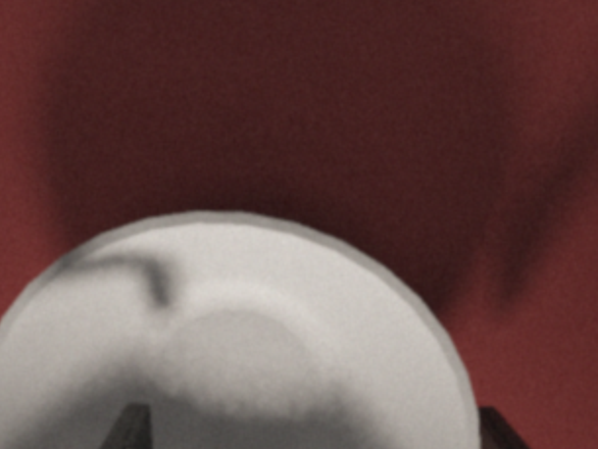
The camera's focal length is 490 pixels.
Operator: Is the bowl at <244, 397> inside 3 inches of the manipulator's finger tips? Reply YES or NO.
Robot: YES
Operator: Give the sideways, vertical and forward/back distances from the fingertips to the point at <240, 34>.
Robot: 0.9 inches left, 4.7 inches up, 1.2 inches forward
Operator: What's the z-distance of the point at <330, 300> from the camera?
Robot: 6.2 inches
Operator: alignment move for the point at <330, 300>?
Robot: 0.3 inches right, 1.5 inches up
